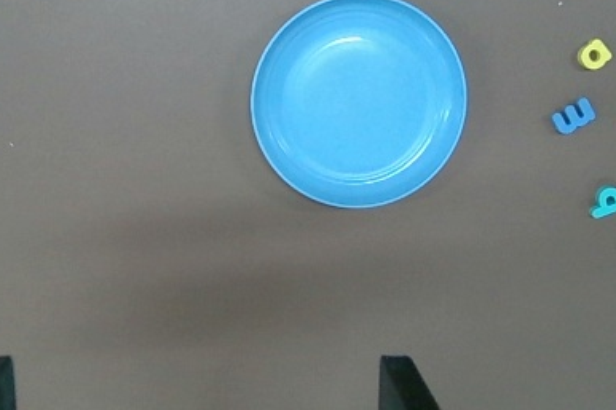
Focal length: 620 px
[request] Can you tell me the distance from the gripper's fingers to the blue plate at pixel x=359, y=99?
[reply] ~44.5 cm
